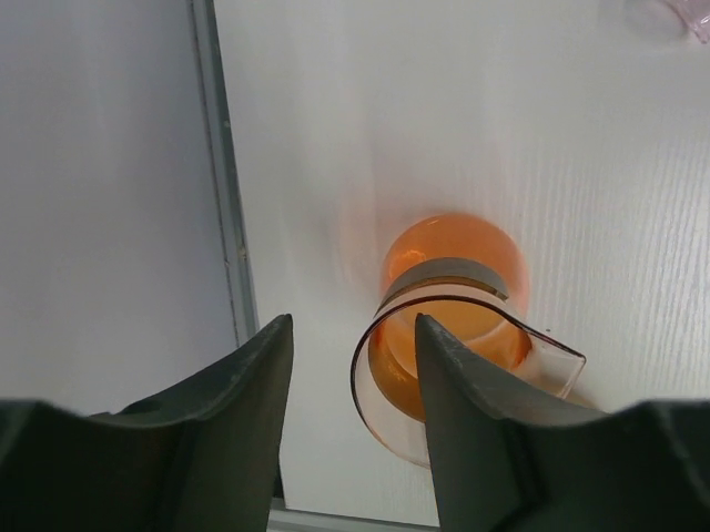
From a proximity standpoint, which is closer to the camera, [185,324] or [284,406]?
[284,406]

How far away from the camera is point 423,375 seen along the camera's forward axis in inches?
5.02

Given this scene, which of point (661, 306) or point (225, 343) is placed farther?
point (225, 343)

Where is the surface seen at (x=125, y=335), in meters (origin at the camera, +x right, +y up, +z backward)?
(-0.181, -0.051, -0.335)

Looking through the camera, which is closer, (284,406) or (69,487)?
(69,487)

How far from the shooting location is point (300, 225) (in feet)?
0.94

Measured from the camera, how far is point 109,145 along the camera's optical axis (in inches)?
11.40

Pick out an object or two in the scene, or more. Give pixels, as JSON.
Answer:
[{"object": "dripper", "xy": [488, 333]}]

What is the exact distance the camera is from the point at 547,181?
0.24 m

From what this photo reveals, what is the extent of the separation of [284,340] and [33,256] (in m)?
0.32

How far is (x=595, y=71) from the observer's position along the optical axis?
225mm

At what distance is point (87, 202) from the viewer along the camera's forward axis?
1.013ft

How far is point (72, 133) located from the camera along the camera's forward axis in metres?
0.29

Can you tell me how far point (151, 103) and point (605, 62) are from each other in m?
0.27

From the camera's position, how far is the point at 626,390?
268 mm

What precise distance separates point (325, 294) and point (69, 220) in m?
0.20

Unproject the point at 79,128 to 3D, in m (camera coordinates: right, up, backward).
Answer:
(-0.190, 0.096, -0.292)

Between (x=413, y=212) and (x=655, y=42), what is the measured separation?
149mm
